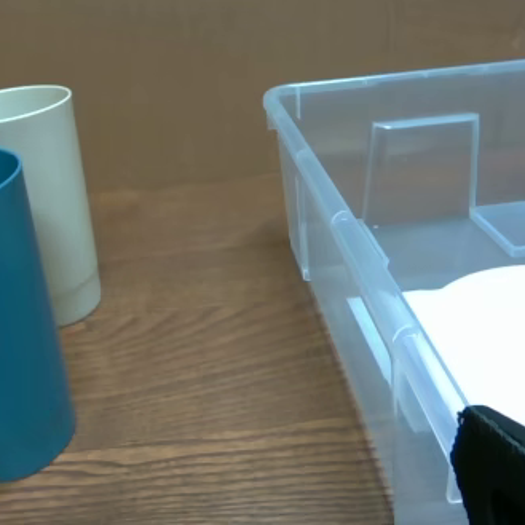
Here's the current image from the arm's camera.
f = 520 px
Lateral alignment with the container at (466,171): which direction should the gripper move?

right

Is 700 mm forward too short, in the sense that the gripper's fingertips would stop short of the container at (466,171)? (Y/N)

N

